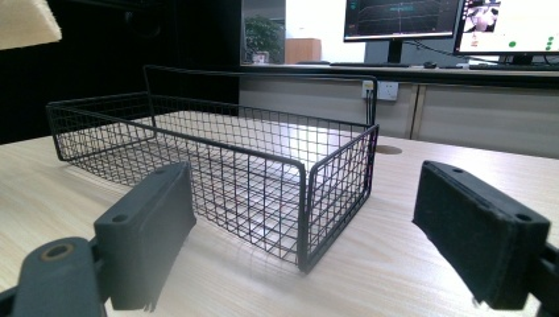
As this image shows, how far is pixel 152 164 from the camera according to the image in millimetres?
426

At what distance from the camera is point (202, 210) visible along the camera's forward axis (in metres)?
0.302
